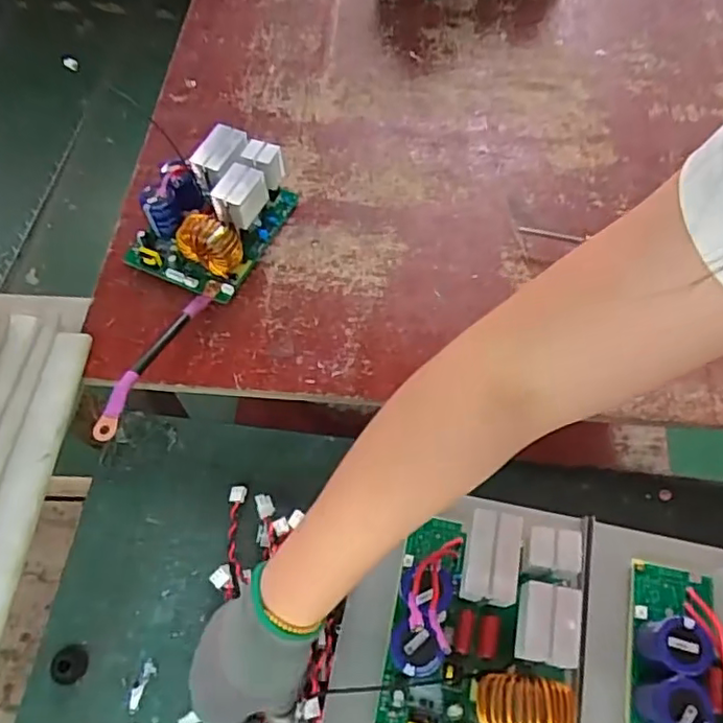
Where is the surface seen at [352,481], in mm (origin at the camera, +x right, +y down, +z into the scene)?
(-6, 75, 389)

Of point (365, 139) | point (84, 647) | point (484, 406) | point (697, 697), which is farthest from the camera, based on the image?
point (365, 139)

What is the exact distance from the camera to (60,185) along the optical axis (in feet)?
5.335

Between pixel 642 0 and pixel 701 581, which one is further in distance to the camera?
pixel 642 0

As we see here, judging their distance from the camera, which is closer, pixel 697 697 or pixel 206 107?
pixel 697 697

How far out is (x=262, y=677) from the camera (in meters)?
0.408

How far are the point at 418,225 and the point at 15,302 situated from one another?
39.2cm

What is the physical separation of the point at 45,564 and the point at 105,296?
0.754 m

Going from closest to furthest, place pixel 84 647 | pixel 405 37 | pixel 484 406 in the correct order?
pixel 484 406 < pixel 84 647 < pixel 405 37

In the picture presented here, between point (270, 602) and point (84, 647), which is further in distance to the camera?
point (84, 647)

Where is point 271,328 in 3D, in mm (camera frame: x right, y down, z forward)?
(-85, -31, 581)

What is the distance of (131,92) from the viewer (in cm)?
191.6

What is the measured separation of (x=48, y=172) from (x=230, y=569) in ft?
5.028

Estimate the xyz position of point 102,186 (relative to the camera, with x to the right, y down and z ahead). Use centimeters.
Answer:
(-71.7, -48.5, 171.2)

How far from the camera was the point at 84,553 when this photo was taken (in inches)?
21.70

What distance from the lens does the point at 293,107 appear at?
0.713 m

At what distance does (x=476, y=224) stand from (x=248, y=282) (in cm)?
23.9

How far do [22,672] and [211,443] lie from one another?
2.501 feet

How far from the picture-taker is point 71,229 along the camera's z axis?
163.3 centimetres

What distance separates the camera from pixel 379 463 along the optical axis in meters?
0.377

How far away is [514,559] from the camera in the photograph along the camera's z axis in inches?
15.44

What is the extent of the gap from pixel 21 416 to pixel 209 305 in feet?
0.608

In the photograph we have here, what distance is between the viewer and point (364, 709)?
0.420m
